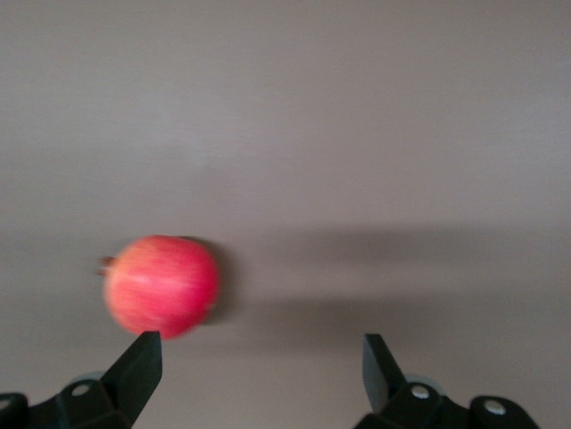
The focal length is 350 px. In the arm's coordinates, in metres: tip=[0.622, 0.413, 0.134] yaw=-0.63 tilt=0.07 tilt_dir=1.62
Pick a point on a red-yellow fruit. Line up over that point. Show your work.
Red-yellow fruit: pixel (161, 281)
Where the gripper would land: (280, 275)
Offset right in the image ~ -0.083 m
Offset up in the image ~ 0.007 m
Image right, in the arm's axes = (cos(yaw), sin(yaw)) = (cos(-0.63), sin(-0.63)) = (0.808, -0.589)
Image up, in the arm's axes = (-sin(yaw), cos(yaw)) = (0.589, 0.808)
Move = offset right * image right + offset up * image up = -0.083 * (0.808, -0.589) + 0.007 * (0.589, 0.808) = (-0.063, 0.055) m
Target = tip + move = (0.622, 0.413) + (-0.063, 0.055) = (0.559, 0.468) m
Distance to move = sqrt((-0.063)**2 + 0.055**2) = 0.084 m
Lined up before the move (within 0.02 m)? 0.084 >= 0.02, so no
